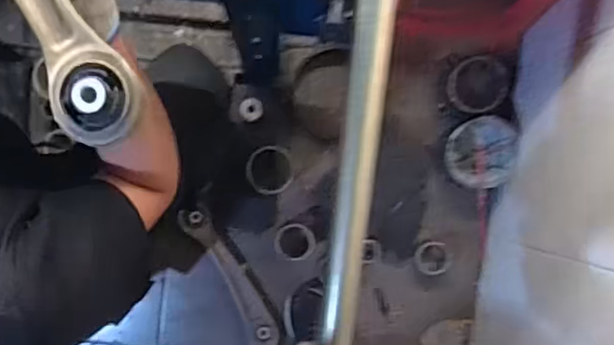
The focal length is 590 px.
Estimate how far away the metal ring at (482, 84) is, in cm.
105.2
